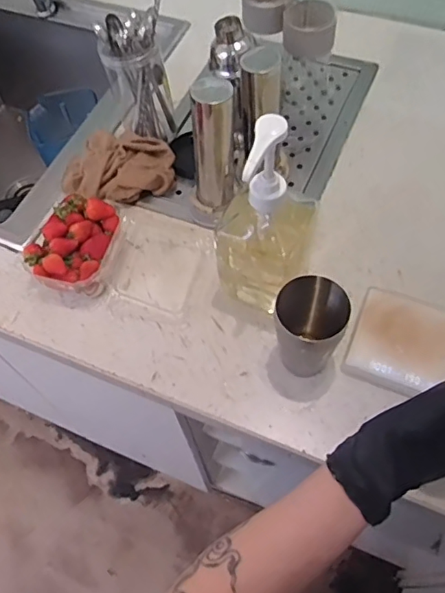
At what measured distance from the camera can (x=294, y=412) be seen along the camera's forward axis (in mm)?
628

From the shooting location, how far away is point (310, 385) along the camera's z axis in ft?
2.10

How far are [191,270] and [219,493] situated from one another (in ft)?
2.42

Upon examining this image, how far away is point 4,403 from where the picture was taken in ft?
4.60

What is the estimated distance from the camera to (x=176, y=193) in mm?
809

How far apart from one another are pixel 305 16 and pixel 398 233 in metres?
0.34

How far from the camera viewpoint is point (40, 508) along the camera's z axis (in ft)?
4.24

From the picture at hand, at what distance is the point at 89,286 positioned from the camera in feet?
2.25

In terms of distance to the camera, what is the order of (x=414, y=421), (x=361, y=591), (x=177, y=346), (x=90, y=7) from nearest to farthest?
(x=414, y=421)
(x=177, y=346)
(x=90, y=7)
(x=361, y=591)

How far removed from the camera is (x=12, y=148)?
1.28 m

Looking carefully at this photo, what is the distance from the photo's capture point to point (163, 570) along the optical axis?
48.10 inches

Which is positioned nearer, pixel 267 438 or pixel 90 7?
pixel 267 438

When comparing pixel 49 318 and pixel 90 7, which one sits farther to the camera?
pixel 90 7

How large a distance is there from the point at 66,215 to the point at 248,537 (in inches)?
20.17

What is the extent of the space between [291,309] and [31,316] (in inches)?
14.58

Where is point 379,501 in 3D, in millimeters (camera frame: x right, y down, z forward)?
(112, 146, 368)

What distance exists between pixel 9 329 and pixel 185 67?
1.959 feet

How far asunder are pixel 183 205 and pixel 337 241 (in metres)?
0.24

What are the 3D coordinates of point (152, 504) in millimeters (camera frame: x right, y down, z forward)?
(-175, 521, 1288)

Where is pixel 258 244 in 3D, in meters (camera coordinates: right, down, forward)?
(0.042, -0.060, 0.605)

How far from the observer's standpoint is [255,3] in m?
0.81

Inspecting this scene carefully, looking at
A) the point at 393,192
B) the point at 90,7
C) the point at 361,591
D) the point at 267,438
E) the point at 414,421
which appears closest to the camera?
the point at 414,421

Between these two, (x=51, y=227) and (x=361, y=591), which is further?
(x=361, y=591)
